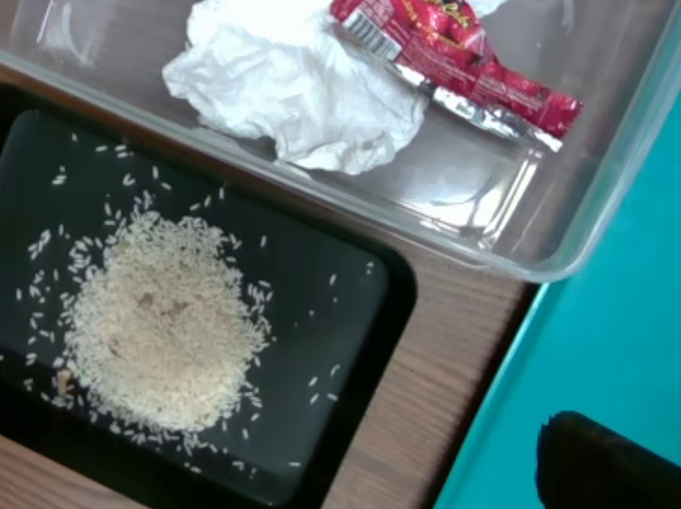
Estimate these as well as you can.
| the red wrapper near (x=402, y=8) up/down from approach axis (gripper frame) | Up by 0.035 m |
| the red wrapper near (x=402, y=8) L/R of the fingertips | Right |
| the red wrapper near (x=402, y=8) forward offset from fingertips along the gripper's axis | 0.260 m |
